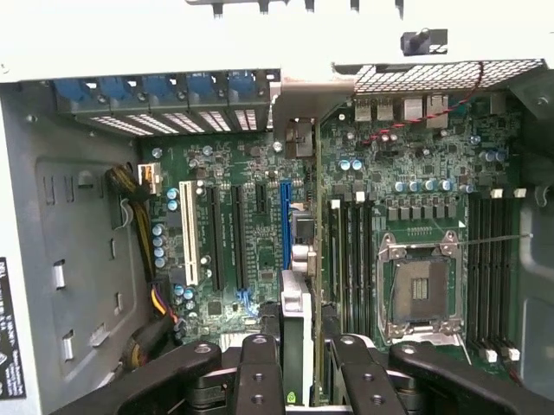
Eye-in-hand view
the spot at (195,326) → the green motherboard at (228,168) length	14.1 cm
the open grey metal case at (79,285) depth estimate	18.8 cm
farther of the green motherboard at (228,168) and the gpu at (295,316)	the green motherboard
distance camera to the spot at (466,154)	29.2 cm
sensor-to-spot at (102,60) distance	13.2 cm
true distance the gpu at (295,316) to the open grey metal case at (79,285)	13.2 cm
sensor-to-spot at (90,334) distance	19.7 cm
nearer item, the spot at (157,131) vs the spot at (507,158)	the spot at (157,131)
